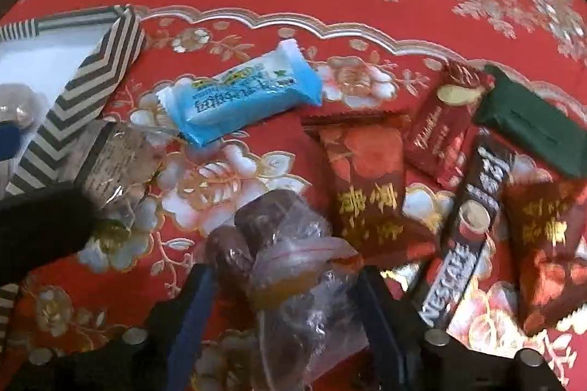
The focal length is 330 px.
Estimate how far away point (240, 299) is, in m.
0.140
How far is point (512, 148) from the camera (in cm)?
16.0
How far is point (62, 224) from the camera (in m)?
0.067
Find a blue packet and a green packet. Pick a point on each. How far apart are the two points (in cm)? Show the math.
Blue packet: pixel (208, 108), depth: about 15.8 cm
Green packet: pixel (512, 110), depth: about 15.8 cm
Difference in the image plane: about 17.1 cm
Depth difference = 15.8 - 15.8 = 0.0 cm
Distance = sqrt(difference in the image plane^2 + depth difference^2) = sqrt(17.1^2 + 0.0^2) = 17.1 cm
